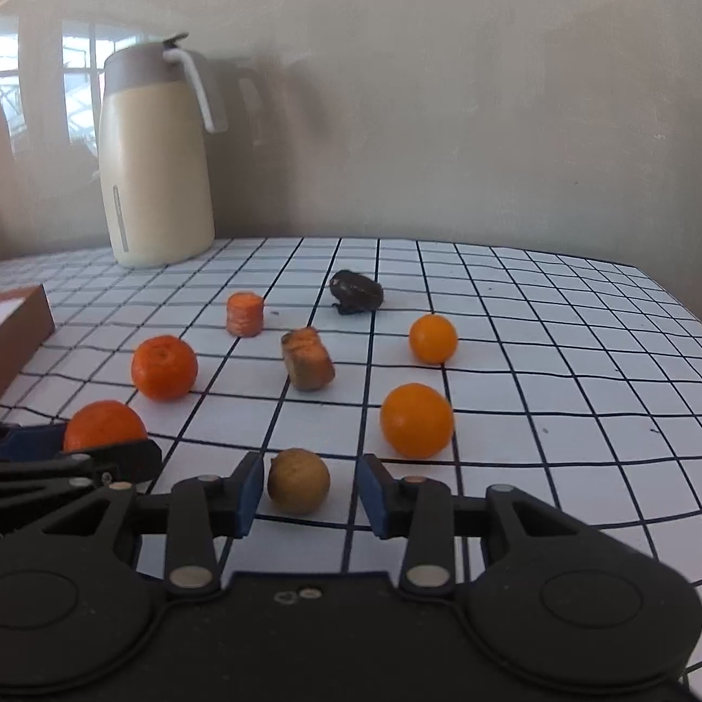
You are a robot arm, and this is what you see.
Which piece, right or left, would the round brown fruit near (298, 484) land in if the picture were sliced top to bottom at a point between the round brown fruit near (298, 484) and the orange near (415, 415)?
left
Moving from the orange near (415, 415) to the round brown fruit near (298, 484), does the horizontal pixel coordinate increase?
no
